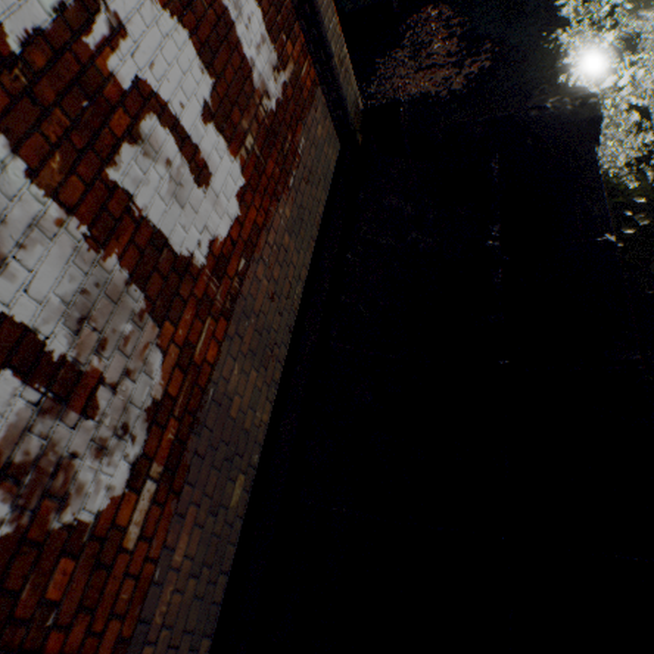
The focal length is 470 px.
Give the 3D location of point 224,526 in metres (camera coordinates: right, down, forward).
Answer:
(-0.59, 1.14, 2.59)

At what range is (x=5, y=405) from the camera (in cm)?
147

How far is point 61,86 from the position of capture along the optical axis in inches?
70.2

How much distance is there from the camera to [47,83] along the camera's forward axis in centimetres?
173

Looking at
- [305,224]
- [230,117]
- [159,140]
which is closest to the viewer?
[159,140]

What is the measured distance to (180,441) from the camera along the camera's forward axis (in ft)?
7.48

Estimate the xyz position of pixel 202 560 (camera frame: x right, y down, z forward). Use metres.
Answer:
(-0.67, 1.23, 2.38)

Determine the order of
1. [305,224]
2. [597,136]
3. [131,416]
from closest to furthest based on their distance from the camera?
[131,416], [305,224], [597,136]

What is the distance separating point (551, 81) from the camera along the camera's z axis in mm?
5737

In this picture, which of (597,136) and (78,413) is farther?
(597,136)

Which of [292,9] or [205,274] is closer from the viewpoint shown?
[205,274]

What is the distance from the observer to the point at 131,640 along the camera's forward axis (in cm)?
189

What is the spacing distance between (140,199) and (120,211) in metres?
0.16

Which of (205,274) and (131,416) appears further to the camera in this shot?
(205,274)

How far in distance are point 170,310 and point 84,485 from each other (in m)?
0.90

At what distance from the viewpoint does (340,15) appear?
314 inches

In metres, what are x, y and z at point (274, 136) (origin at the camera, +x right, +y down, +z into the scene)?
(-0.41, -1.39, 3.52)

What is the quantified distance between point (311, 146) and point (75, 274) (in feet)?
9.53

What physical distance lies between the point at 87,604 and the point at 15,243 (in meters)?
1.37

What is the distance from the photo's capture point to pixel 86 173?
1.86m

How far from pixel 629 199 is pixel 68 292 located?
39.1ft

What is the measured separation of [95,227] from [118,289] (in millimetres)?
267

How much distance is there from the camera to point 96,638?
1.72 meters
